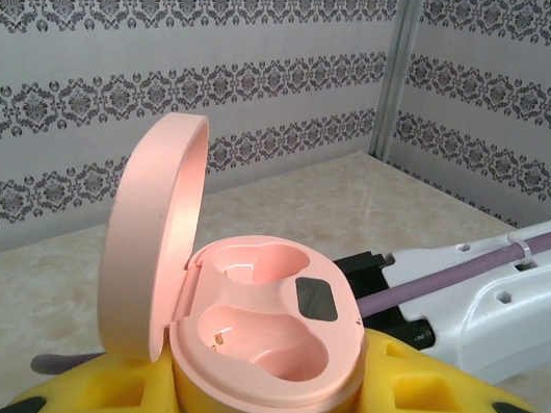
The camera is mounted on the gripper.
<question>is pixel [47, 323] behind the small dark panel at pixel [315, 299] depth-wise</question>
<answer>Yep</answer>
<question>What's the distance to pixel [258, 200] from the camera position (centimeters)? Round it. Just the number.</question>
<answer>79</answer>
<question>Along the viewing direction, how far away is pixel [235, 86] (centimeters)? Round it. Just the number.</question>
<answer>74</answer>
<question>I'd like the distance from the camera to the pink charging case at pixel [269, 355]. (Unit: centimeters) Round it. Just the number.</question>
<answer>8</answer>
